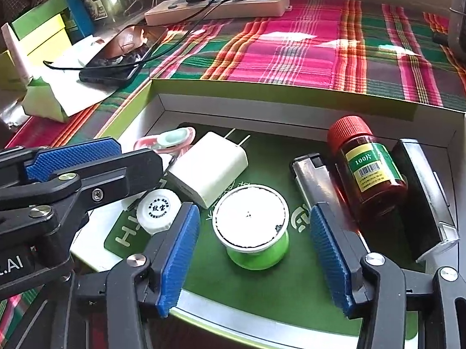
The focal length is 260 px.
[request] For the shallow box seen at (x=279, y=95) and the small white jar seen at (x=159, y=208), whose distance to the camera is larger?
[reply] The shallow box
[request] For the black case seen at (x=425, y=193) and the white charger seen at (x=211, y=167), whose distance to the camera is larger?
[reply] The white charger
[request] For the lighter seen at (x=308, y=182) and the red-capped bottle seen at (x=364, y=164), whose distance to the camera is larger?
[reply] The lighter
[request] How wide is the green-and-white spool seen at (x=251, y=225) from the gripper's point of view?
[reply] 0.032 meters
